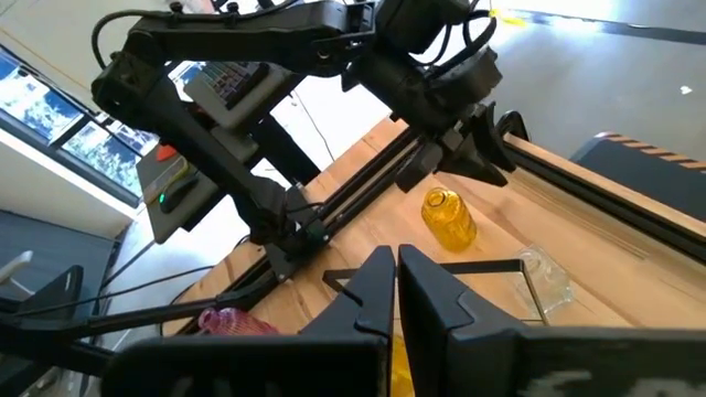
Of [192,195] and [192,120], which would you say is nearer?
[192,120]

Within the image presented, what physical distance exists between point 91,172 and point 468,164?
3785 millimetres

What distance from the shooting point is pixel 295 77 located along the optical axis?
926mm

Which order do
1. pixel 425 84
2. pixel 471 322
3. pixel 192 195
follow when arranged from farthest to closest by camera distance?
pixel 192 195
pixel 425 84
pixel 471 322

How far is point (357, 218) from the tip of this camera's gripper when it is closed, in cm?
56.5

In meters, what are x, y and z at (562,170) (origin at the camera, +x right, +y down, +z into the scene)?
(0.285, -0.041, 0.504)

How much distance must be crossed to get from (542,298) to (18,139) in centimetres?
374.3

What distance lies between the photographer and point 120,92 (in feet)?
1.280

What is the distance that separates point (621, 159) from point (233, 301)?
1442mm

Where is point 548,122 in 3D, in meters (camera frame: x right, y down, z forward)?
(0.873, -0.354, 1.655)

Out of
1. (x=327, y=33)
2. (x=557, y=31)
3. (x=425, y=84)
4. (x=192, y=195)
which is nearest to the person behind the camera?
(x=327, y=33)

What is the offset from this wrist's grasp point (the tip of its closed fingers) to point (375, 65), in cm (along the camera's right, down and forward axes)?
(0.6, -15.6, 26.0)

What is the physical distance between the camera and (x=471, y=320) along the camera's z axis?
6.2 centimetres

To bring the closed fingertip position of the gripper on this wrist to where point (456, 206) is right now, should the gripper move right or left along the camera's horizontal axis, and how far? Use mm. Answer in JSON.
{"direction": "right", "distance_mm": 118}

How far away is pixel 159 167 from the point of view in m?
1.175

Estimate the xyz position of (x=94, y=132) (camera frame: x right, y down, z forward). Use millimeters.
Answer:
(-2327, -583, 3118)

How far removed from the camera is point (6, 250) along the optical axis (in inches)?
94.29

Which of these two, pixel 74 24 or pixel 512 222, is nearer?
pixel 512 222

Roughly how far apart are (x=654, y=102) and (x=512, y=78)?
678mm

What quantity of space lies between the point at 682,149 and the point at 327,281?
1503mm

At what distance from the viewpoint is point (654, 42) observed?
161.7 cm

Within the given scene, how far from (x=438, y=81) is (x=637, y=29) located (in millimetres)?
1975

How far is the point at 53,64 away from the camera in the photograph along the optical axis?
2135 millimetres

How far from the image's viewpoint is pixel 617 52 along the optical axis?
1.701 metres

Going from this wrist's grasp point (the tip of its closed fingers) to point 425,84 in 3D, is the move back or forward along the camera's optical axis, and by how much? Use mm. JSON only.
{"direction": "forward", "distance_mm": 260}

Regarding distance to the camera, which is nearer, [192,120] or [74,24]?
[192,120]

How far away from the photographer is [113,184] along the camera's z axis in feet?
10.970
